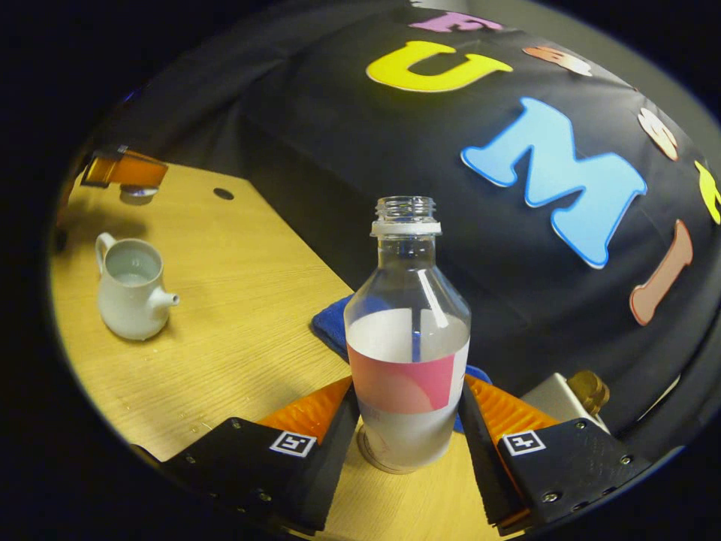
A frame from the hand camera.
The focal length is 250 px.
Compare the depth of the point at [599, 288] and the point at [253, 139]. Which is farther? Return JSON. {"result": "point at [253, 139]"}
Please report the distance between the lens and the point at [413, 99]. [cm] Return JSON. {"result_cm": 38.9}
Checking: how far is the point at [413, 219] from my camera right now in cm? Return JSON. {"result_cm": 9.1}
Estimate the true distance between the point at [266, 131] and the point at [320, 349]. [cm] Return JSON. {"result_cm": 62.3}
farther from camera: the point at [320, 349] than the point at [507, 429]? Return JSON. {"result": true}
The point at [266, 131] is how far from the camera in cm? Return JSON. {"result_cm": 50.5}
